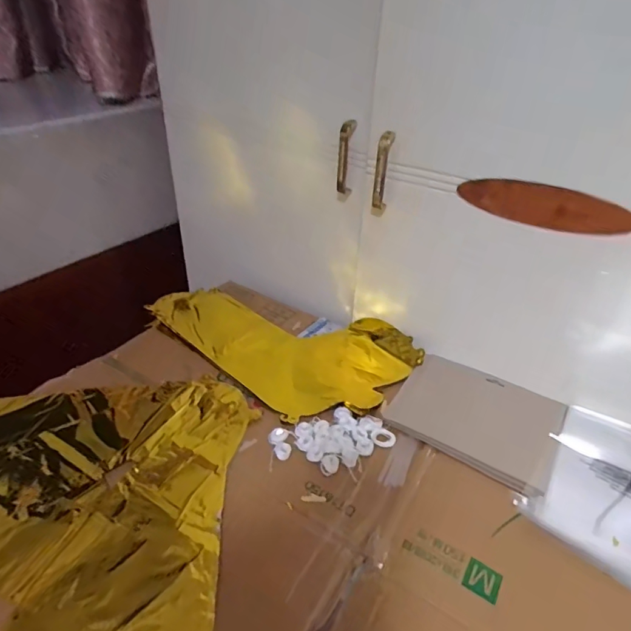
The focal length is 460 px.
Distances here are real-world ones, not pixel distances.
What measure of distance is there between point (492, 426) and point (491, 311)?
16.7cm

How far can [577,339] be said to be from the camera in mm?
627

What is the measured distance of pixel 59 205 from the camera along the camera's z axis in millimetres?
1072

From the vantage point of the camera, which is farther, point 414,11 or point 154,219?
point 154,219

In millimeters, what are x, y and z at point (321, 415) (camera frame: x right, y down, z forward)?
(8, 132, 607)

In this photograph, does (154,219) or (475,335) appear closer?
(475,335)

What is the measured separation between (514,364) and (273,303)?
0.404m

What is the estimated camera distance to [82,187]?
112.0cm

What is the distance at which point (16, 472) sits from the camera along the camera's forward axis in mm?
528

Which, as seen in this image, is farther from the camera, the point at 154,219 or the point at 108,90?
the point at 154,219

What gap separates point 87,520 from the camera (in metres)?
0.484

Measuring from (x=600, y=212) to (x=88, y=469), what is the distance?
25.45 inches

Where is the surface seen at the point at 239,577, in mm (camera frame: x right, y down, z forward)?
(-73, 252, 446)

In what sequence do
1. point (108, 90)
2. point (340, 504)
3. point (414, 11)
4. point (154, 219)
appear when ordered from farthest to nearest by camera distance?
point (154, 219)
point (108, 90)
point (414, 11)
point (340, 504)

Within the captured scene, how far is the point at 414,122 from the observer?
648 mm

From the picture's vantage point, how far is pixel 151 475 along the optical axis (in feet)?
1.725

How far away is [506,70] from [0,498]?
32.68 inches

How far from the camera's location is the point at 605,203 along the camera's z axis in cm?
50.8

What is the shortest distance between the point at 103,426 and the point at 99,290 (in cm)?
51.4

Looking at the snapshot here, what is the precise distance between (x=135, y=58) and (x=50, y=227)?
446 millimetres

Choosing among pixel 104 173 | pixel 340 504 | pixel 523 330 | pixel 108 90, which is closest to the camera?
pixel 340 504

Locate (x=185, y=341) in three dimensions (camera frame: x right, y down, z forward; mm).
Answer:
(-209, 43, 744)

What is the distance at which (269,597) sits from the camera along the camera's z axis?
0.434 m
